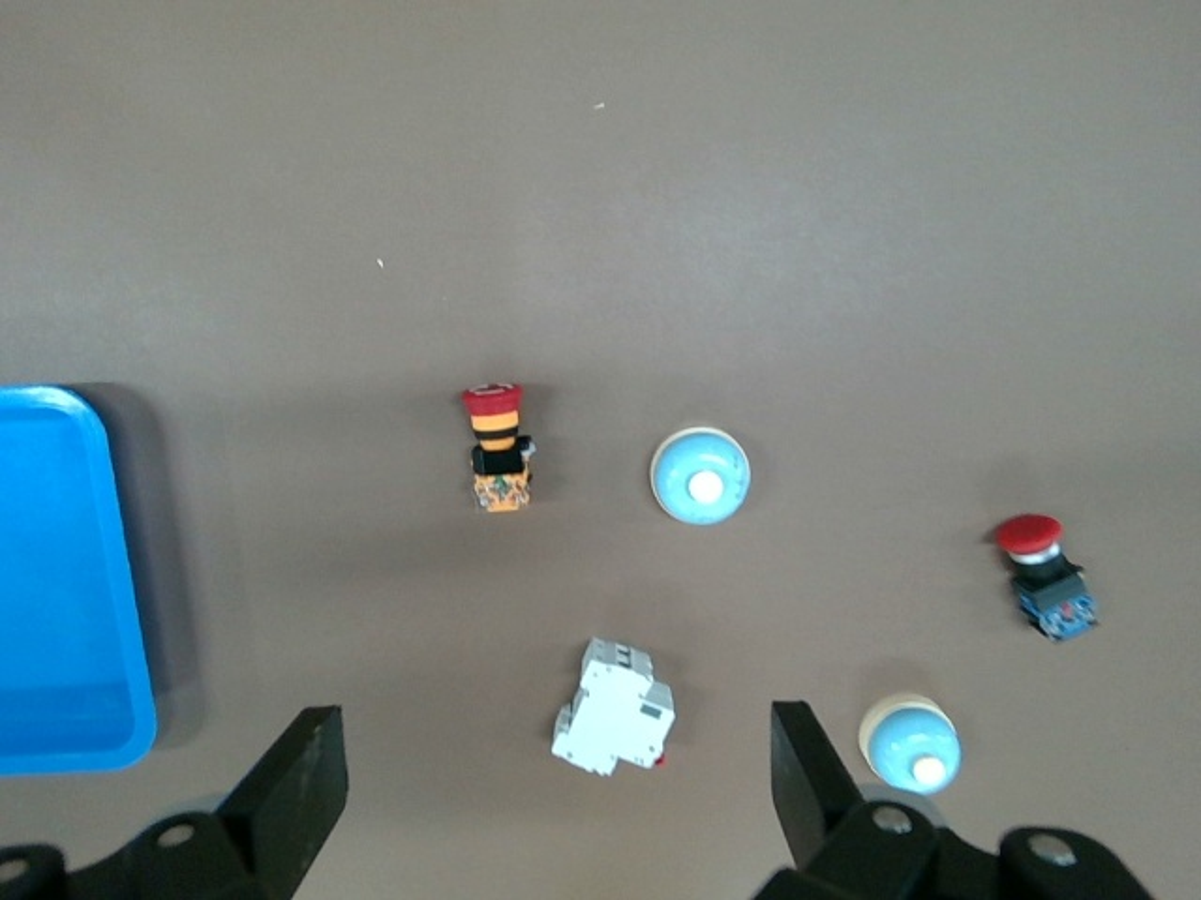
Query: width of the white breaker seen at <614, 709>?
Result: Around 6.7 centimeters.
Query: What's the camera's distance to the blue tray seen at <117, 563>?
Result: Around 46.3 centimeters.
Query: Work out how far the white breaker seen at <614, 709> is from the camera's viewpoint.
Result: Around 47.6 centimeters.
